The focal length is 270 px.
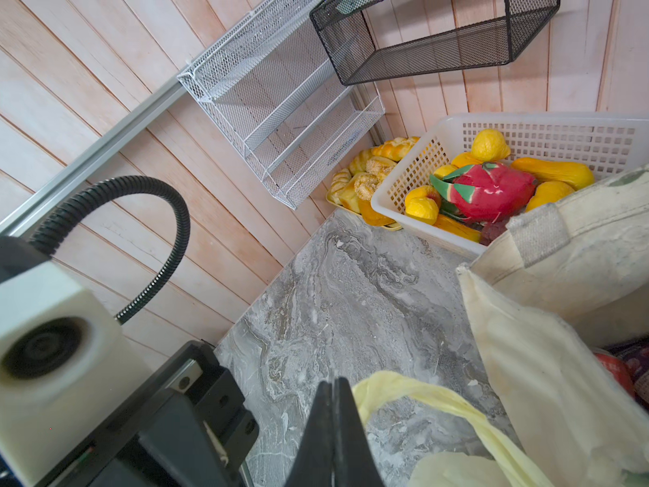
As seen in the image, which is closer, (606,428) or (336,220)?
(606,428)

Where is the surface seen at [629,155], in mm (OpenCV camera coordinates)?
(421, -113, 365)

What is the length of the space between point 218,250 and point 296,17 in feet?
1.611

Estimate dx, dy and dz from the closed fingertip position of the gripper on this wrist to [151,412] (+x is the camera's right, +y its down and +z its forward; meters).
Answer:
(-0.076, 0.020, 0.027)

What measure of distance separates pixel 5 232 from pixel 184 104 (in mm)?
356

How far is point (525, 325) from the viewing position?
180 millimetres

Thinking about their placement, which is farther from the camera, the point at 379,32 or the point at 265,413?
the point at 379,32

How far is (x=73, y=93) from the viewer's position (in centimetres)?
46.4

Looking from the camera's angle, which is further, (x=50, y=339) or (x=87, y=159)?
(x=87, y=159)

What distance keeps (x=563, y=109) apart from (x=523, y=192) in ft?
0.555

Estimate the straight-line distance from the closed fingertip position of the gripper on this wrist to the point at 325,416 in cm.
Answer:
2.1

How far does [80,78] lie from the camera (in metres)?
0.464

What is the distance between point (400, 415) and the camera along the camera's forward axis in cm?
38.6

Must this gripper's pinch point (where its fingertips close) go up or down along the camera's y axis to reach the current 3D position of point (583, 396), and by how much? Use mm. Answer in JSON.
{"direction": "down", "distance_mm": 35}

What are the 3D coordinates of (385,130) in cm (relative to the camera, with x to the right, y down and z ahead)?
(17.7, -31.3, 79.0)

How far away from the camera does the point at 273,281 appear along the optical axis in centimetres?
71.7

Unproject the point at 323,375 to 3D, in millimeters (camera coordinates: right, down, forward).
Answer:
(-1, 218, 485)

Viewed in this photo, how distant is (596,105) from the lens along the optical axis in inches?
15.77

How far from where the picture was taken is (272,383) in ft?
1.742

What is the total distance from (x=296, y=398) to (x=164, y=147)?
524 mm

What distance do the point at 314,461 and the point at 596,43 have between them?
559 millimetres

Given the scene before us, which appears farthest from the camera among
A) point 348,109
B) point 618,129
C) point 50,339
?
point 348,109

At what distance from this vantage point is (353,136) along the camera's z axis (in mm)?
654

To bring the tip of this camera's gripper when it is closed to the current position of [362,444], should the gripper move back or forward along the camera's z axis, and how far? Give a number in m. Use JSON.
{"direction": "back", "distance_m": 0.029}

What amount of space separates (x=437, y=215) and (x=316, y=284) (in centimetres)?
29.6

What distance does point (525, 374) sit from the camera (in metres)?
0.230

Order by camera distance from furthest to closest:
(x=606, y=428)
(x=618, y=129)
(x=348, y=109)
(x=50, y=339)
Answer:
(x=348, y=109)
(x=618, y=129)
(x=606, y=428)
(x=50, y=339)
